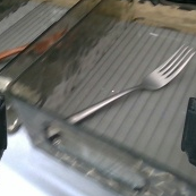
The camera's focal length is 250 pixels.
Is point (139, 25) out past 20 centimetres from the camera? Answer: yes
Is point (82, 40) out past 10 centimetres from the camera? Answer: yes
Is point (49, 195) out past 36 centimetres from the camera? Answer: no
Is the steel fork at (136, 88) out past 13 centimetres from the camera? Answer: yes
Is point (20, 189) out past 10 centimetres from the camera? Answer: yes
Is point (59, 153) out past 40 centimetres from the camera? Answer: no
